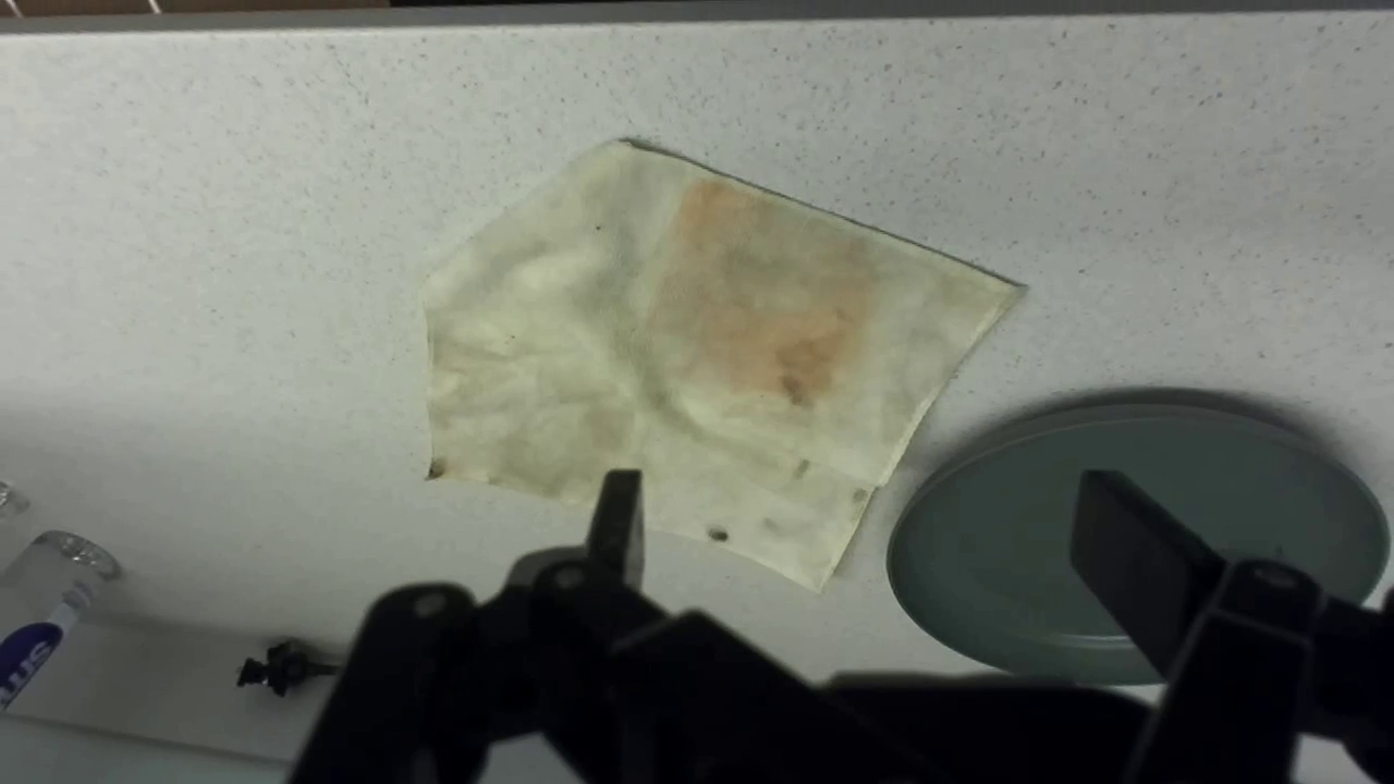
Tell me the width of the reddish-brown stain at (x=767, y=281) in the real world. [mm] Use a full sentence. From the image, the width of the reddish-brown stain at (x=767, y=281) is estimated at 104 millimeters.
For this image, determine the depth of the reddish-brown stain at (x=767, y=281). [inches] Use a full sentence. Looking through the camera, the reddish-brown stain at (x=767, y=281) is about 15.9 inches away.
